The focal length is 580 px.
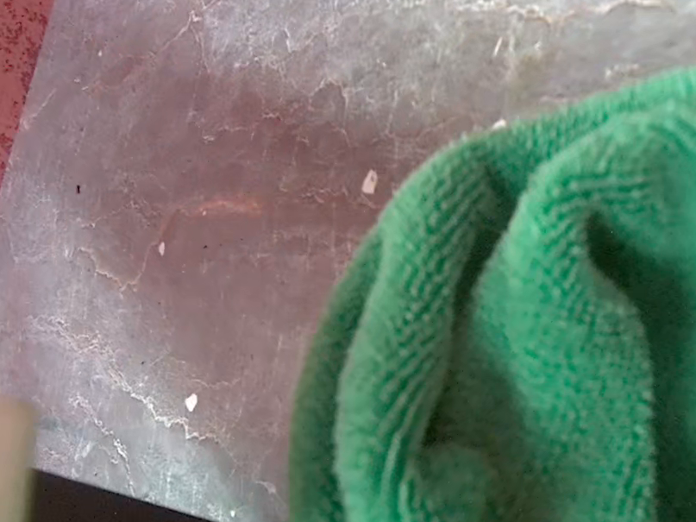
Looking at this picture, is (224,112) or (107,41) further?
(107,41)

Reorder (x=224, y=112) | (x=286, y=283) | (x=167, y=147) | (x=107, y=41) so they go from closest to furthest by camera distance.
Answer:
(x=286, y=283), (x=224, y=112), (x=167, y=147), (x=107, y=41)

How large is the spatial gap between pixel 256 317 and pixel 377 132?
3.03 inches

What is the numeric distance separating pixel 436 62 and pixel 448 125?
21mm

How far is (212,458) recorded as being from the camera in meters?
0.226

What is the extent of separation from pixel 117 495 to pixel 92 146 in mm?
326

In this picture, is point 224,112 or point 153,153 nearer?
point 224,112

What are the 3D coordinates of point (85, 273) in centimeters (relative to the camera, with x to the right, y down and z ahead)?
(-13.9, 1.1, 37.6)

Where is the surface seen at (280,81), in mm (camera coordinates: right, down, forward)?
(-22, -62, 248)

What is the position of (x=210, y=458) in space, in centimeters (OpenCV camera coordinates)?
(-4.8, 6.9, 22.6)

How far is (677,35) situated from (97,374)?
30.6cm

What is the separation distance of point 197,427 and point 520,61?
0.566 ft

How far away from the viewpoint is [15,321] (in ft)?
1.546

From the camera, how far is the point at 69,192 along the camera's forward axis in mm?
433

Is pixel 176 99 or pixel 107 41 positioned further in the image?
pixel 107 41

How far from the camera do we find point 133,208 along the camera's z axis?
341 mm

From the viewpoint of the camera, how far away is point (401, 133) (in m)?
0.182

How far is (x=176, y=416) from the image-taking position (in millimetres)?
255

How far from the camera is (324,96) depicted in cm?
22.0

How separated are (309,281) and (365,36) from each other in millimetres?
78

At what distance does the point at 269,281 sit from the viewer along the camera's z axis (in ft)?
0.726

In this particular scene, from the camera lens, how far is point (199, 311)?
0.259m

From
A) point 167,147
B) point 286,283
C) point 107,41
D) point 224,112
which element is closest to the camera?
point 286,283
